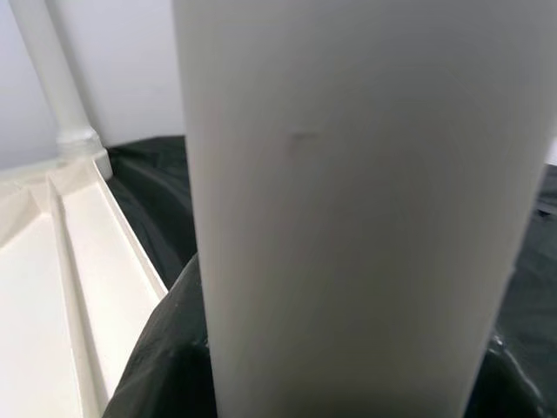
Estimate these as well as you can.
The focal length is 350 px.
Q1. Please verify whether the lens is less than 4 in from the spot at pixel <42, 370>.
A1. no

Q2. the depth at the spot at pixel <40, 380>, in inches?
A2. Maybe 8.2 in.

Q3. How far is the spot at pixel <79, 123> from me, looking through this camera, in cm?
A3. Close to 44.6 cm.

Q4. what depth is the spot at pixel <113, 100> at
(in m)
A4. It's roughly 0.513 m from the lens.

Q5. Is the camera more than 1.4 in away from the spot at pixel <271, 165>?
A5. yes

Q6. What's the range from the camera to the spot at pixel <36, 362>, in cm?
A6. Depth: 22.3 cm.

